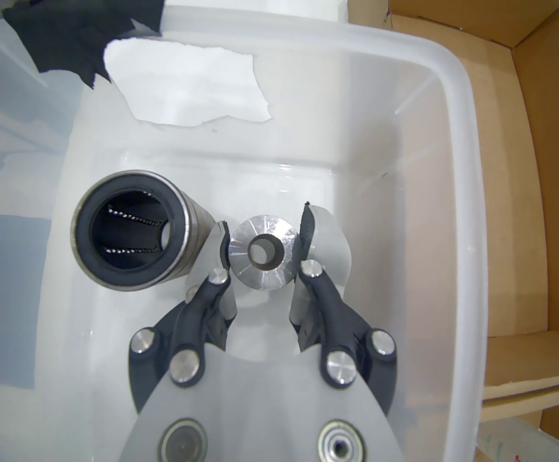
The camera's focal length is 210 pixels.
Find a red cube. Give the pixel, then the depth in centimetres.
I don't see a red cube.
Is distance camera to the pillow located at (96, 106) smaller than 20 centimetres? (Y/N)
I can't see the pillow here.
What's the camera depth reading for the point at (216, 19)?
It's roughly 7 centimetres from the lens.
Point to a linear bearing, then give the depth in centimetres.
(131, 228), 11 centimetres
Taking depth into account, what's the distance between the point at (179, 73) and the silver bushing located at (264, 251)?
Roughly 9 centimetres in a straight line.
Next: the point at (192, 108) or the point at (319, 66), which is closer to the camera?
The nearer one is the point at (319, 66).
